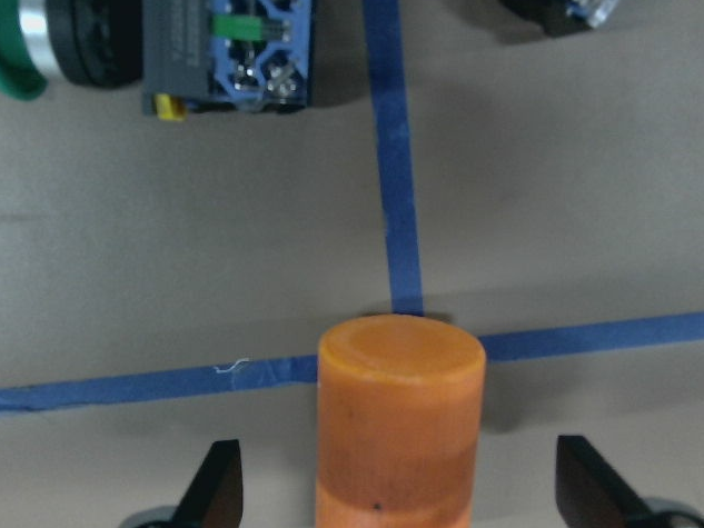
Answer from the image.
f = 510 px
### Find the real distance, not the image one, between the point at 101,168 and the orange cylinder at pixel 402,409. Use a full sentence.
The point at 101,168 and the orange cylinder at pixel 402,409 sit about 0.117m from each other.

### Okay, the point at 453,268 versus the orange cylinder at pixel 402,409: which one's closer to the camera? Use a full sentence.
Depth-wise, of the point at 453,268 and the orange cylinder at pixel 402,409, the nearer is the orange cylinder at pixel 402,409.

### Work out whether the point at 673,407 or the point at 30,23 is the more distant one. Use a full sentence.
Between the point at 673,407 and the point at 30,23, the greater distance from the camera belongs to the point at 673,407.

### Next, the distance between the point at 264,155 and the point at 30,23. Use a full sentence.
Measured point to point, the point at 264,155 and the point at 30,23 are 0.068m apart.

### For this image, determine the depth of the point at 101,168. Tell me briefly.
The camera is separated from the point at 101,168 by 0.161m.

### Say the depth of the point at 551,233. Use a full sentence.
In this image, the depth of the point at 551,233 is roughly 0.167m.

